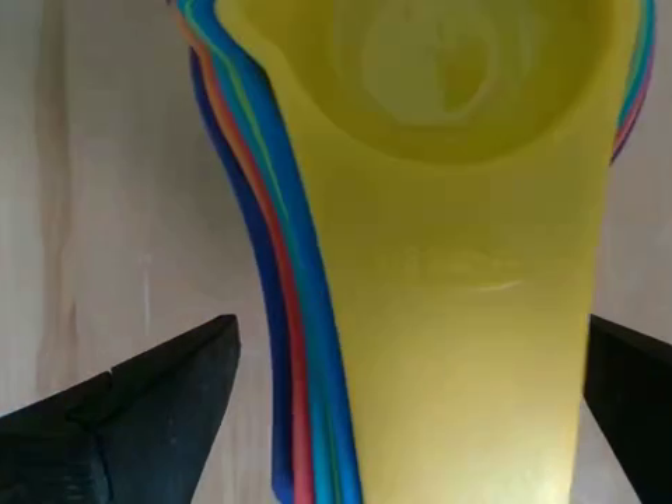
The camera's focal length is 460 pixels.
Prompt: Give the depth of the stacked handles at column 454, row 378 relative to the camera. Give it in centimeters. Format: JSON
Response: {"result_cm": 7.0}

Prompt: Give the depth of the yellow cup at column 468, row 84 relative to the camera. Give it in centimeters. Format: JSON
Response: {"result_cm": 7.2}

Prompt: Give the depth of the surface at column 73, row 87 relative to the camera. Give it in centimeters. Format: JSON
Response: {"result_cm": 14.6}

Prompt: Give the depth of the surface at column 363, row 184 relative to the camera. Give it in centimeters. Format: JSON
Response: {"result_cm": 6.7}

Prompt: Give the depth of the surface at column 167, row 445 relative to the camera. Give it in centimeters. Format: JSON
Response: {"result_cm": 7.6}

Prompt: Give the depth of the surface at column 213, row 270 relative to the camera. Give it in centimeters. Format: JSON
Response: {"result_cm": 14.1}

